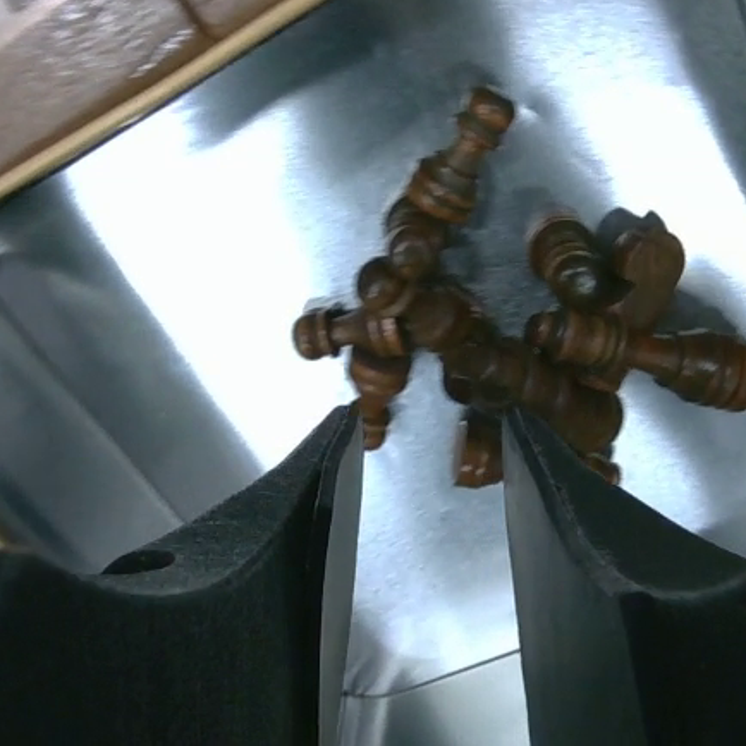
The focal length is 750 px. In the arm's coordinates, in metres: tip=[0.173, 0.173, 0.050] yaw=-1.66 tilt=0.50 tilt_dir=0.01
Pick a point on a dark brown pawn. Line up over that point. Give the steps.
Dark brown pawn: at (332, 329)
Spot straight below the gripper: (438, 376)
Error right in the image ≈ -0.026 m
Error up in the image ≈ 0.008 m
Image right, in the arm's axes = (cos(yaw), sin(yaw)) = (cos(-1.66), sin(-1.66)) = (-0.089, -0.996)
Image up, in the arm's axes = (-sin(yaw), cos(yaw)) = (0.996, -0.089)
Move = error right × image right + error up × image up = -0.026 × (-0.089, -0.996) + 0.008 × (0.996, -0.089) = (0.010, 0.025) m
New position = tip + move = (0.173, 0.173) + (0.010, 0.025) = (0.183, 0.198) m
Distance to move = √(0.010² + 0.025²) = 0.027 m
Lined up before the move (within 0.02 m)? 0.027 ≥ 0.02, so no
